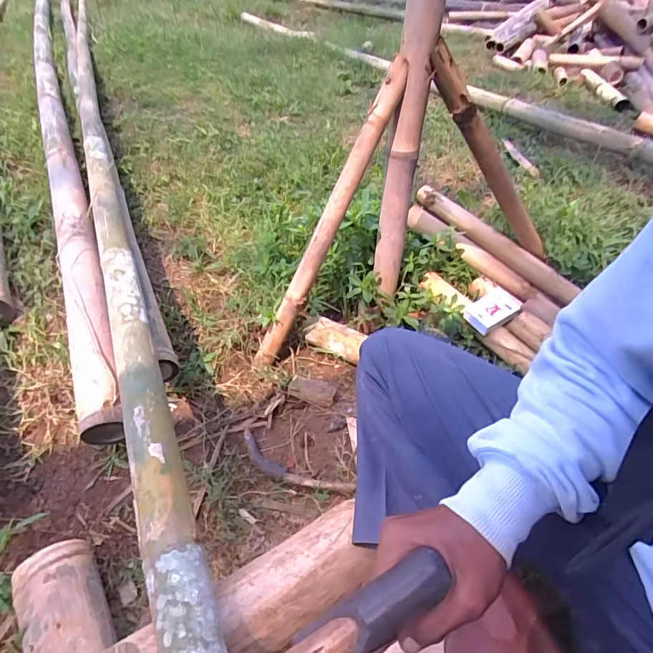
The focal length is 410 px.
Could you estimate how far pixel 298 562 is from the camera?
47.0cm

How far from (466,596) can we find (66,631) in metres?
0.46

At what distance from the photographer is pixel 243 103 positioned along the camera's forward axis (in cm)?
156.0

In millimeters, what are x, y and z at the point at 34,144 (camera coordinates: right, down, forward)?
(-978, -611, 1378)

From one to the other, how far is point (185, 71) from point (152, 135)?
0.69m

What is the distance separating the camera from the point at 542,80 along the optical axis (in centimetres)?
176.7

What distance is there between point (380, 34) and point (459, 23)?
501 mm

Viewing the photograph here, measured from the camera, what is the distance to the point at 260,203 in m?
1.08

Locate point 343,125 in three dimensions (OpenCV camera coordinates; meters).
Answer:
(0.059, -0.704, 1.441)

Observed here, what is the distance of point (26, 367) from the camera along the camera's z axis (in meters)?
0.78

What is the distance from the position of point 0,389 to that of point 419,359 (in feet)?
2.47

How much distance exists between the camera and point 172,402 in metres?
0.77

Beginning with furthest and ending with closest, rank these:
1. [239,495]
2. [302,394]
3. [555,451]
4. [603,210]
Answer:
[603,210] → [302,394] → [239,495] → [555,451]

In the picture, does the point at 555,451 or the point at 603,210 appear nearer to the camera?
the point at 555,451

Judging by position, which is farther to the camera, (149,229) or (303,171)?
(303,171)

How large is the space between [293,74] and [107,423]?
1700 millimetres

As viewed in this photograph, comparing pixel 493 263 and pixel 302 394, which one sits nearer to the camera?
pixel 302 394

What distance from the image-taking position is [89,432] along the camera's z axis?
629mm

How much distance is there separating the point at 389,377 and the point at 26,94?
1.97 metres

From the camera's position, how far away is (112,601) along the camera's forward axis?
560 mm

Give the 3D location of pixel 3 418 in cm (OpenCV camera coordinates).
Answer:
(-56.0, 16.0, 71.4)

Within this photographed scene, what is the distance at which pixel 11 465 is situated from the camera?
0.66 m

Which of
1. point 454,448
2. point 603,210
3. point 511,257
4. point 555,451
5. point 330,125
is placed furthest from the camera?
point 330,125
